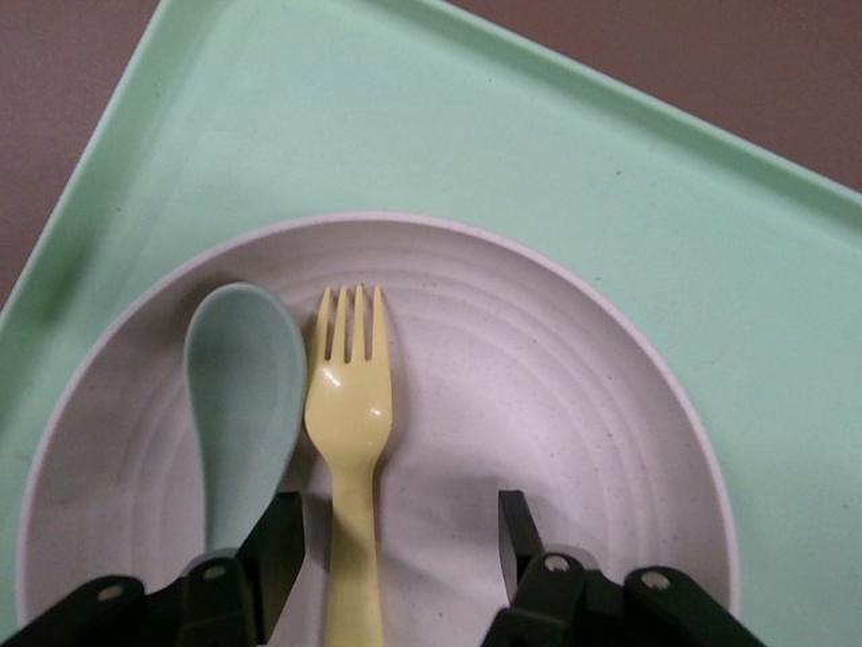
Prompt: the move, not forward, that aims the claw at the fork (cm)?
Response: Go 1.6 cm left and 3.5 cm up.

Prompt: Estimate the straight-line distance from the gripper tips to the spoon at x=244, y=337. Measure in cm.
Response: 7.3 cm from the fingertips.

Prompt: Looking at the image, how far left or right of the fingertips is the plate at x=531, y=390 (cm)?
Response: About 4.2 cm right, I think.

Prompt: Horizontally speaking, is the tray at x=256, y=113 right of the tool tip?
Response: no

Prompt: please estimate depth for the fork
Measure in cm.
Response: Around 16.2 cm.

Prompt: how far in front of the tool tip is the plate, along the approach
Measure in cm.
Response: The plate is 0.5 cm ahead.

